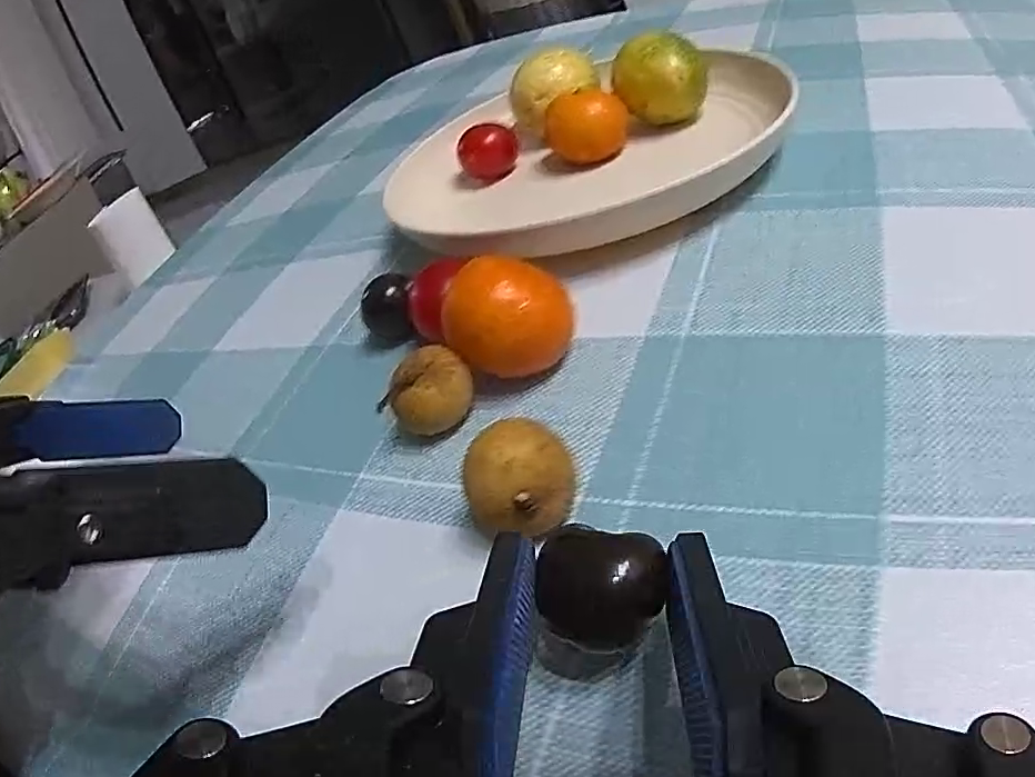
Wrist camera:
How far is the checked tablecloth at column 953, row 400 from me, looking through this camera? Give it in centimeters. 16.3
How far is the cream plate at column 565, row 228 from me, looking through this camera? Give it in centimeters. 23.2
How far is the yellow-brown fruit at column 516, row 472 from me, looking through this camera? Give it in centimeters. 15.4
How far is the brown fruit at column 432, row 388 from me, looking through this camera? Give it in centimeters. 19.5
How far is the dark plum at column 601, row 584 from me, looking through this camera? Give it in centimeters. 11.9
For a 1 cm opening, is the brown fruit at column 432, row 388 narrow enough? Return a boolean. False
